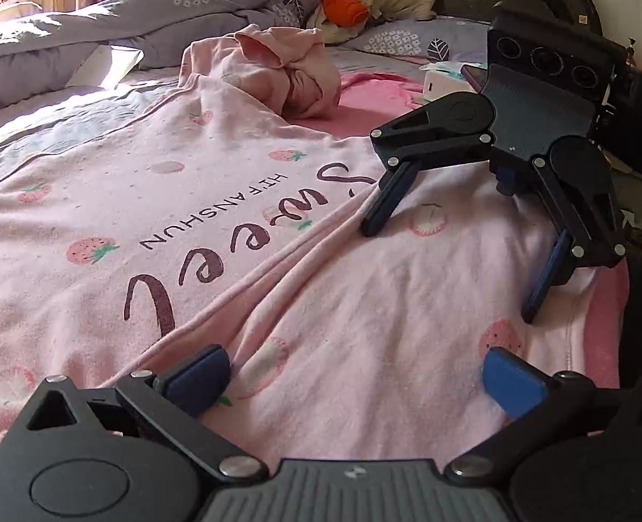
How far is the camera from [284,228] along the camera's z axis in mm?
237

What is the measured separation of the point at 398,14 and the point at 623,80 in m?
1.25

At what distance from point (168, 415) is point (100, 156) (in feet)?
1.08

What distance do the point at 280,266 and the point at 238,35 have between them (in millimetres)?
379

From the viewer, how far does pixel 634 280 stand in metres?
0.33

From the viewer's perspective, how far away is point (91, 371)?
0.14 metres

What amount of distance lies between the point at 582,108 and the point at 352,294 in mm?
198

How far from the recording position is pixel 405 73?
0.89m

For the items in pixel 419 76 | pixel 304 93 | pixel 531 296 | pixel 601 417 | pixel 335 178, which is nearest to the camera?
pixel 601 417

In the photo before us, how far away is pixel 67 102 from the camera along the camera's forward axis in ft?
1.88

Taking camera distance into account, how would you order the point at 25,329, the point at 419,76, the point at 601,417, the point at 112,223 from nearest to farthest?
the point at 601,417 → the point at 25,329 → the point at 112,223 → the point at 419,76

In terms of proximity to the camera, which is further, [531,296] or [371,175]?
[371,175]

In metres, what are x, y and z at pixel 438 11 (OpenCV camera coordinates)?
(0.412, -0.919, 1.192)

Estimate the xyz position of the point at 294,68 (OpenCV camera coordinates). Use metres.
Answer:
(-0.038, -0.244, 0.460)

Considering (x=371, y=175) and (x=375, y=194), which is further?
(x=371, y=175)

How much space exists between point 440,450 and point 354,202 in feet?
0.57

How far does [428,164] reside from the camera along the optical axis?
0.803 feet

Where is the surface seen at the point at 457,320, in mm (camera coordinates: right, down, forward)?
(60, 27, 165)

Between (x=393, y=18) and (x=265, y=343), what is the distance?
4.545 ft

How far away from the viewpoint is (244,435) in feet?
0.40

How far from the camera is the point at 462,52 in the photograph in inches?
37.91

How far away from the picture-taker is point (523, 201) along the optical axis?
0.25m

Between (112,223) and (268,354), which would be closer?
(268,354)
